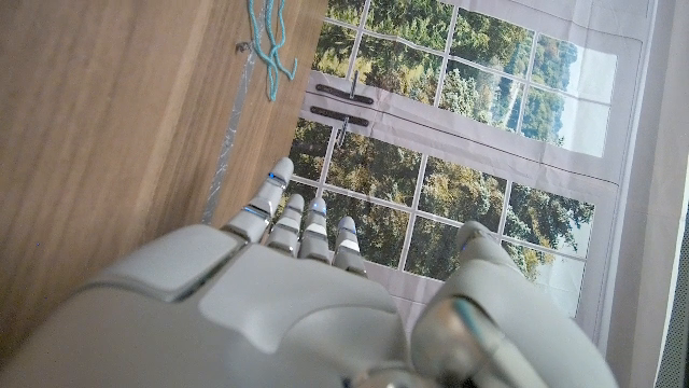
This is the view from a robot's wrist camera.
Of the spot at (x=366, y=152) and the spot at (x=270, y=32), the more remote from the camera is the spot at (x=366, y=152).
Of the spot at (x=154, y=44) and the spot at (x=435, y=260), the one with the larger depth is the spot at (x=435, y=260).
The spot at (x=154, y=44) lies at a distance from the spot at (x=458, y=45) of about 59.8 cm.
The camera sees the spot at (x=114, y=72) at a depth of 11.0 cm.
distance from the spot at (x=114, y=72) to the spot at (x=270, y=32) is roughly 19.0 cm
